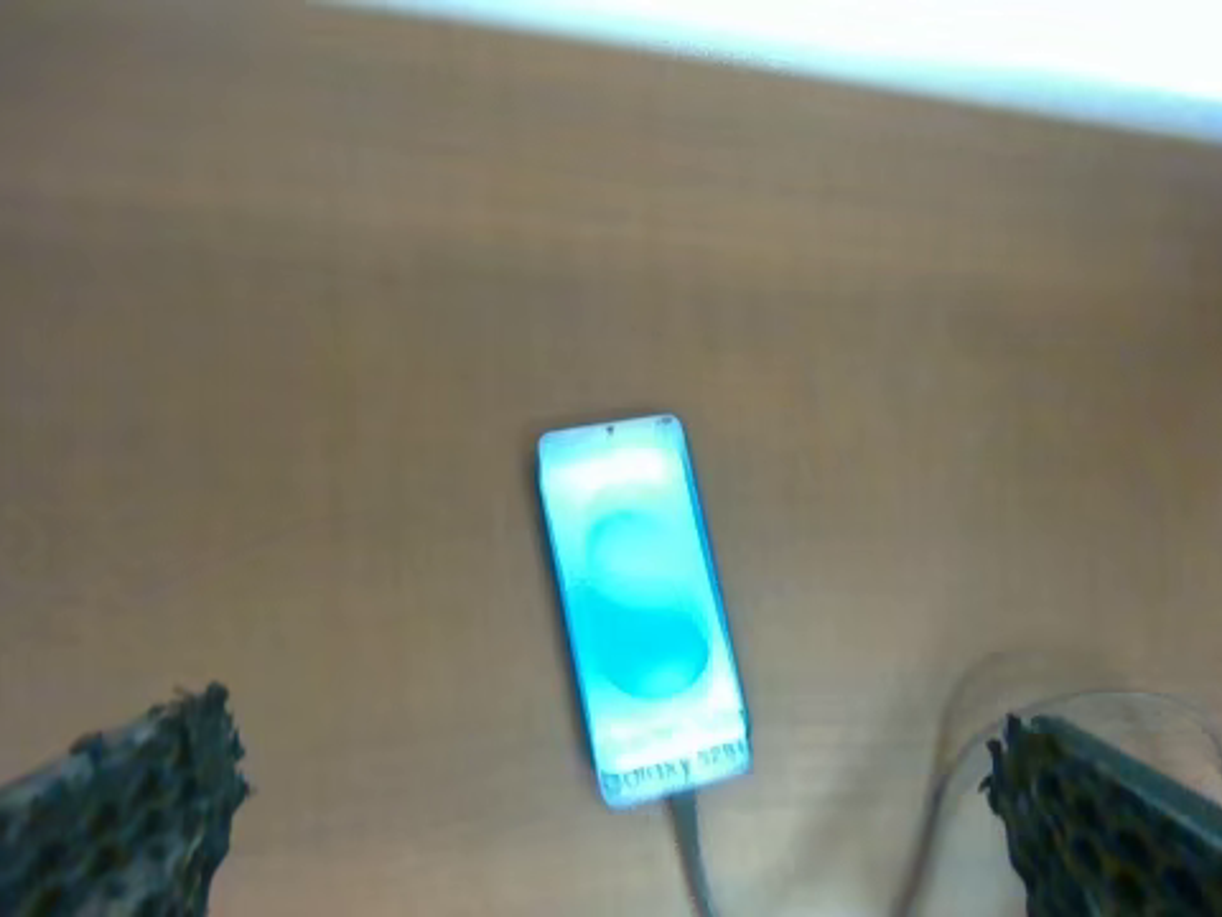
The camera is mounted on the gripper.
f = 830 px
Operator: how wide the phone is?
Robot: Approximately 7.4 centimeters.
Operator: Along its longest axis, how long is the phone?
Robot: Approximately 16.9 centimeters.
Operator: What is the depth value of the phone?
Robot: Approximately 37.8 centimeters.
